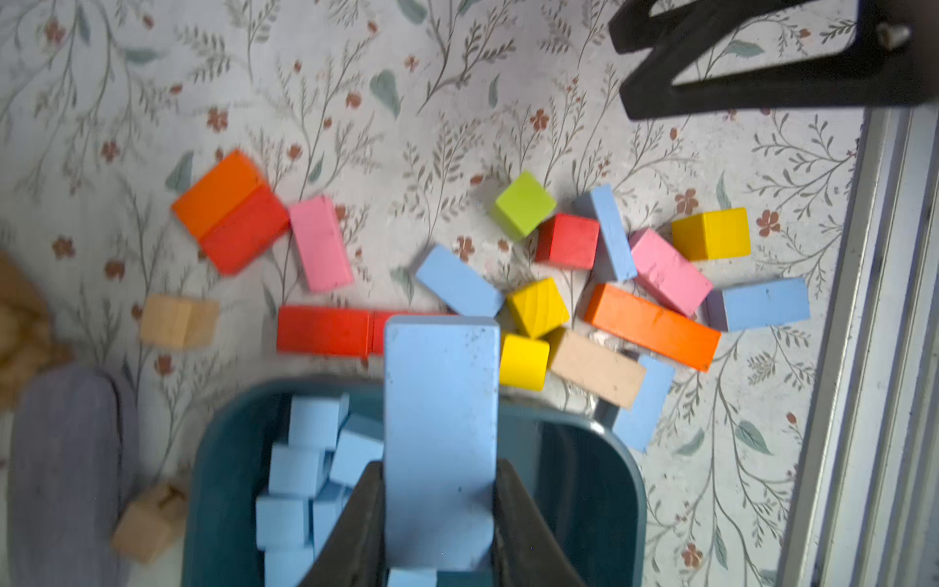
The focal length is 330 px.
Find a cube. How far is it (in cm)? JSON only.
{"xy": [523, 206], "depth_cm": 20.9}
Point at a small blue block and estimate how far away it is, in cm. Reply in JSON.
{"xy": [771, 302], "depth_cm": 22.8}
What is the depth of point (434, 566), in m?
0.074
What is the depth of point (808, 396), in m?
0.241
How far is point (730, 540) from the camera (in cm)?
24.0
